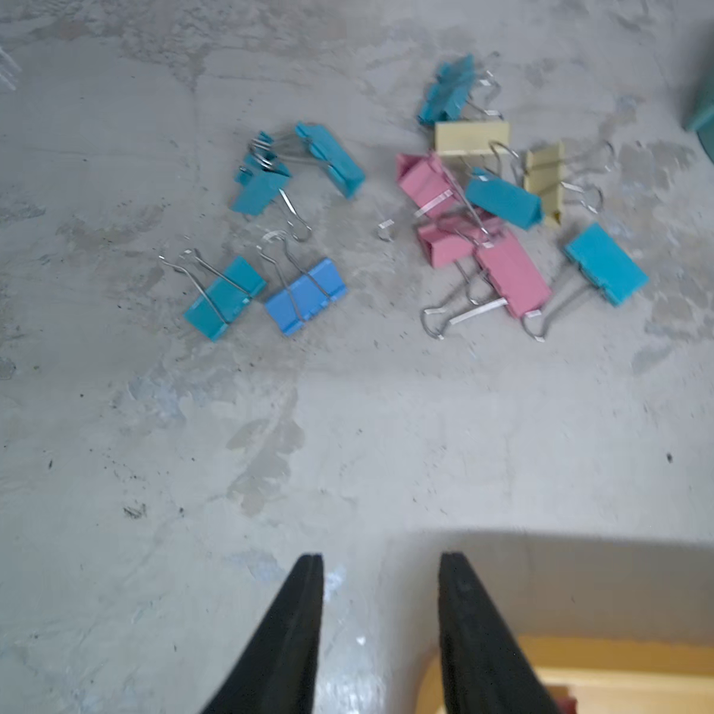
Q1. What is the fingertip distance to the teal binder clip located at [219, 306]? Use cm. Round it. Spell it out.
A1. twenty-one centimetres

Q2. If the hand keeps moving straight where it points, how far until the fingertips are level with the blue clip located at [492, 194]? Use cm. Round it. Spell it out.
A2. twenty centimetres

Q3. Before grasping the blue clip located at [492, 194], should you move the gripper right?
A3. yes

Q4. Should the arm shift up or down, in the image from its camera, to be aimed at the blue clip located at [492, 194]?
A4. up

